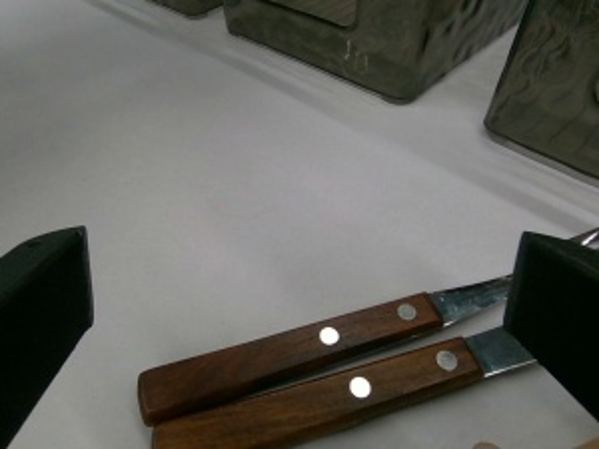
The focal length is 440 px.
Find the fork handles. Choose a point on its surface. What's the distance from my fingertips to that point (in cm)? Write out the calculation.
Where the fingertips would meet: pixel (287, 234), depth: about 11.2 cm
Fork handles: pixel (300, 354), depth: about 13.3 cm
Ahead = object depth - fingertip depth = 13.3 - 11.2 = 2.1 cm
Right of the fingertips: about 0.6 cm
Down from the fingertips: about 3.8 cm
Total distance = sqrt(ahead^2 + right^2 + down^2) = sqrt(2.1^2 + 0.6^2 + 3.8^2) = 4.4 cm
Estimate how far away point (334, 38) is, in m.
0.233
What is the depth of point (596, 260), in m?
0.076
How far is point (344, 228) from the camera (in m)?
0.175
